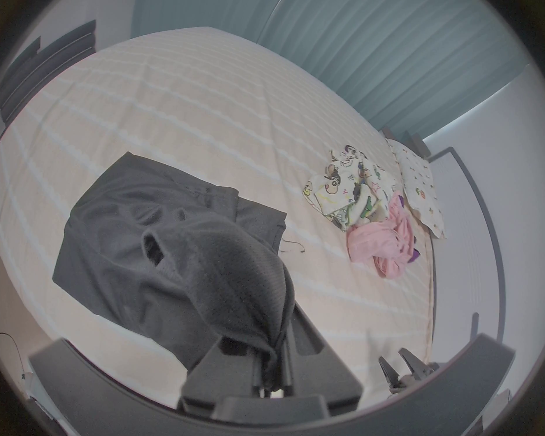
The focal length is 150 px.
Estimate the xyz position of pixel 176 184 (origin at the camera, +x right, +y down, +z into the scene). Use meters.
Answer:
(-0.127, -0.044, 0.177)

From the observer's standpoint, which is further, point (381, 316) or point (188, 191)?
point (381, 316)

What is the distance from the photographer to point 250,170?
0.255 meters

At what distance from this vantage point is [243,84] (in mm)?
348

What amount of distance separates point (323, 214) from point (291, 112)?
320mm

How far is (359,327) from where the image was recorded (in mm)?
253

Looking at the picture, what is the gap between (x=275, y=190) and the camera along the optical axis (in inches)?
10.42

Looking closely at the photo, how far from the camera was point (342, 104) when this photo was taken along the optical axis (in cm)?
73.1

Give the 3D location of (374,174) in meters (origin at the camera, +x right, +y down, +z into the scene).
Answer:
(0.253, -0.109, 0.326)

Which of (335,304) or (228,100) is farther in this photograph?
(228,100)

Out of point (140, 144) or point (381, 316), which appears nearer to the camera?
point (140, 144)

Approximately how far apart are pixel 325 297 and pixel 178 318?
22.8 centimetres

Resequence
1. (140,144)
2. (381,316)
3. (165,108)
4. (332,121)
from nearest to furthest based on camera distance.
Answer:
1. (140,144)
2. (165,108)
3. (381,316)
4. (332,121)

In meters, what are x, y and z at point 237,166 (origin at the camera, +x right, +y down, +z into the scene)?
(-0.060, -0.087, 0.246)

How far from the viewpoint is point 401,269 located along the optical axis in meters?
0.295

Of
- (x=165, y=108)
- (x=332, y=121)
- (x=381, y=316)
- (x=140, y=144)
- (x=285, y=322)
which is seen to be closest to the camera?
(x=285, y=322)

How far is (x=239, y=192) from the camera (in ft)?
0.762

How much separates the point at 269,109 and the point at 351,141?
366 mm

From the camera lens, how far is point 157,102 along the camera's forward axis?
21.1 centimetres

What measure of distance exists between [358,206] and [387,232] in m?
0.091

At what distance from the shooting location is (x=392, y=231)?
28.5cm

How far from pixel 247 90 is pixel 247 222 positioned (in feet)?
1.280

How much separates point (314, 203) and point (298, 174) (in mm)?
70
